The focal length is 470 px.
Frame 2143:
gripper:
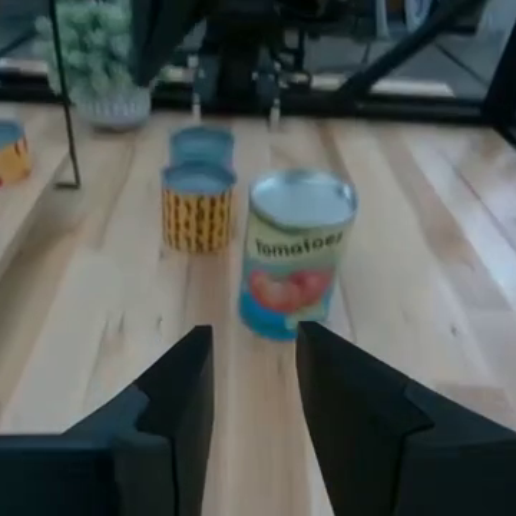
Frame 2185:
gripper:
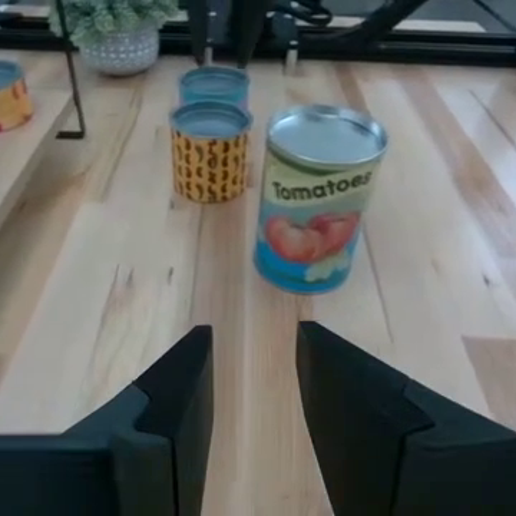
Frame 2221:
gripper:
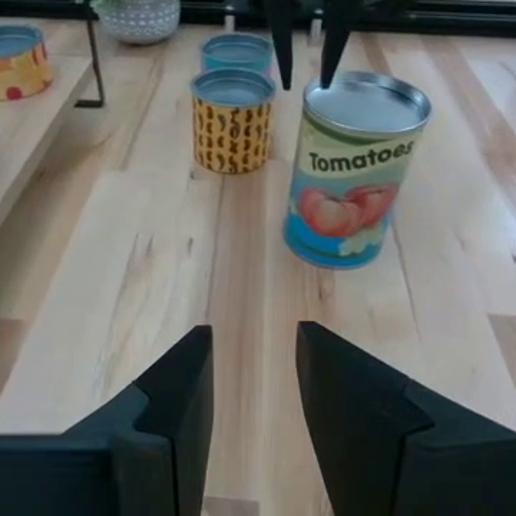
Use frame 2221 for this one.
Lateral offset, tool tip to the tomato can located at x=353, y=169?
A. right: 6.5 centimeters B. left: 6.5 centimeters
A.
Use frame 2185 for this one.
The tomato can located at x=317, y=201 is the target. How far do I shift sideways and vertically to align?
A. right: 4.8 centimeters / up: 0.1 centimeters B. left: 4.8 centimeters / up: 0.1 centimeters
A.
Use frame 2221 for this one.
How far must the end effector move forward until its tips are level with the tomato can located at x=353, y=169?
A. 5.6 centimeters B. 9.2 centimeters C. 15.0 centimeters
C.
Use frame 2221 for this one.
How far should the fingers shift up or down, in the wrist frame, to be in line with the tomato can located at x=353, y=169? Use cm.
Up: 1.8 centimeters.
